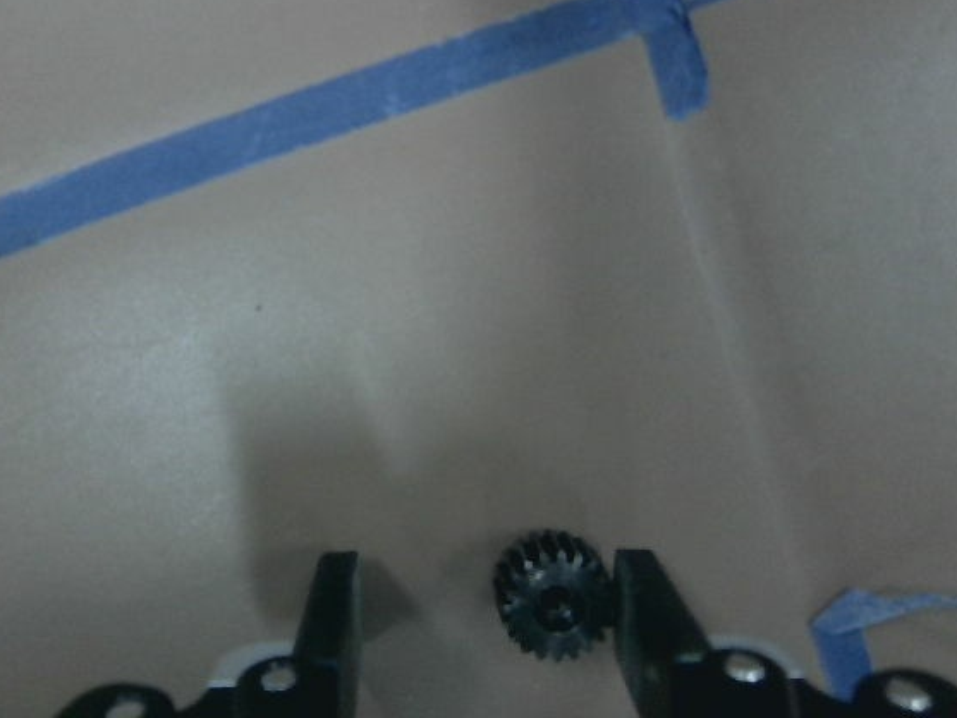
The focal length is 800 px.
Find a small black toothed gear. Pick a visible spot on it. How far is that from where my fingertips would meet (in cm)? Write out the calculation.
Where the fingertips would meet: pixel (485, 594), depth ≈ 16.0 cm
Small black toothed gear: pixel (550, 576), depth ≈ 14.9 cm
Ahead = object depth - fingertip depth = 14.9 - 16.0 = -1.1 cm
Right of the fingertips ≈ 1.1 cm
Down from the fingertips ≈ -0.7 cm
Distance = √(ahead² + right² + down²) = √((-1.1)² + 1.1² + (-0.7)²) = 1.7 cm
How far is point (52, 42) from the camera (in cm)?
14.2
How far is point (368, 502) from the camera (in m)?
0.15
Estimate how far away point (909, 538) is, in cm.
16.1
